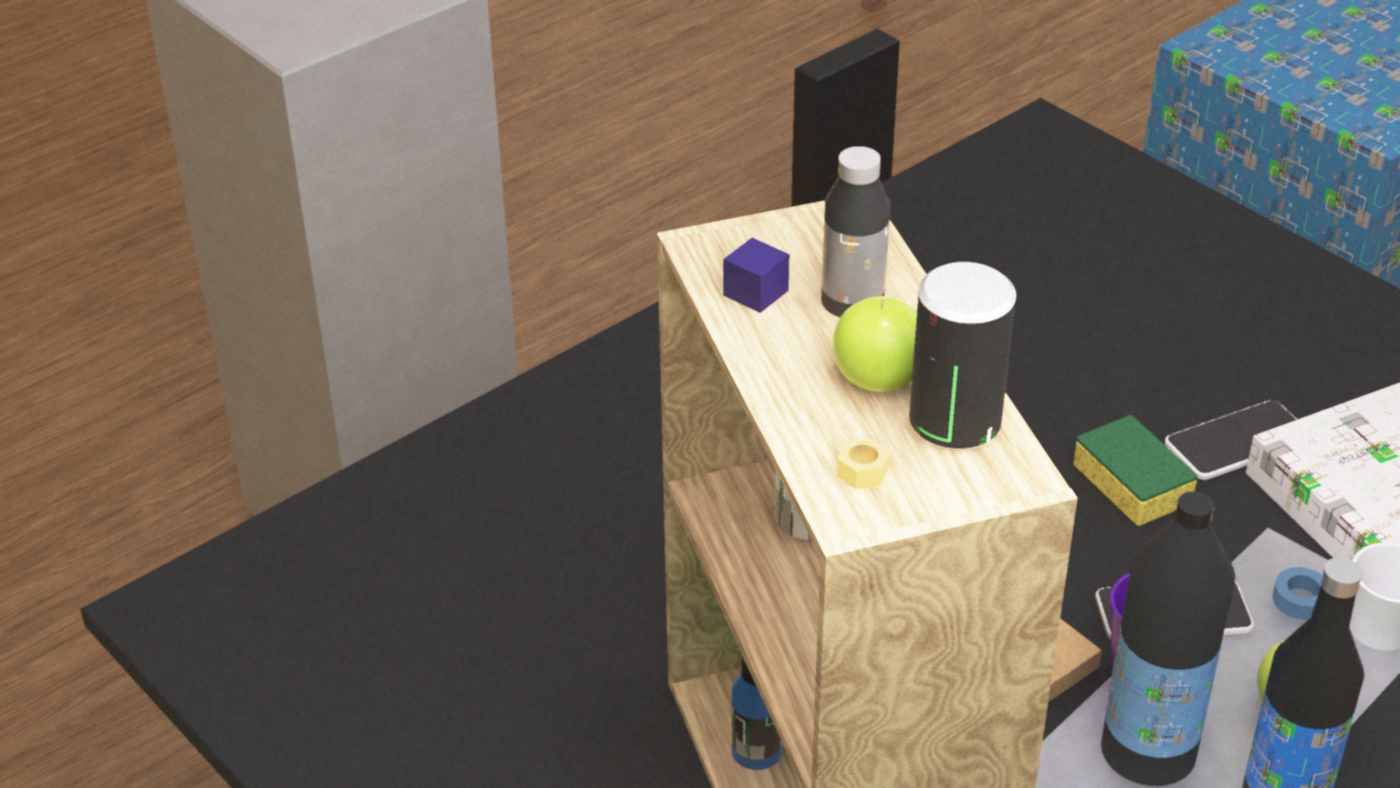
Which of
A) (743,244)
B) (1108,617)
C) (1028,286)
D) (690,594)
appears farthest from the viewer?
(1028,286)

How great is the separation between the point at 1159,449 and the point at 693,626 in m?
0.57

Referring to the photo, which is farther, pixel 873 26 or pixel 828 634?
pixel 873 26

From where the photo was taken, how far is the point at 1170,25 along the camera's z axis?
450.8 cm

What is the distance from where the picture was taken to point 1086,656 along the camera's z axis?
204.5 cm

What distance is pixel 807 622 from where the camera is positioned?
174.4 centimetres

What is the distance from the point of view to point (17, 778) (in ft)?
9.74

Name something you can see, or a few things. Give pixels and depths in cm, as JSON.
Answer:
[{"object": "can", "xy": [961, 355], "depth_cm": 145.2}, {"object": "bottle", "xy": [855, 233], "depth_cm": 157.6}]

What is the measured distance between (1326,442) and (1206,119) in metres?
1.04

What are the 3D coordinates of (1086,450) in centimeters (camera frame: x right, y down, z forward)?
(40.8, 6.0, 226.1)

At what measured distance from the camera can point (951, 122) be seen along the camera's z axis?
4.23m

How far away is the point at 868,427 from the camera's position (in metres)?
1.53

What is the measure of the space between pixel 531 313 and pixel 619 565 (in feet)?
5.35

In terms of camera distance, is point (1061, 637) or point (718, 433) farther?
point (1061, 637)

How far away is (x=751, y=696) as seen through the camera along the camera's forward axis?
6.254 ft

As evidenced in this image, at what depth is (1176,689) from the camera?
6.138 ft

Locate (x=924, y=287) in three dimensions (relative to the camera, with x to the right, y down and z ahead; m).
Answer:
(0.153, -0.072, 1.457)

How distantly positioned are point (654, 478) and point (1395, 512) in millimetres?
759
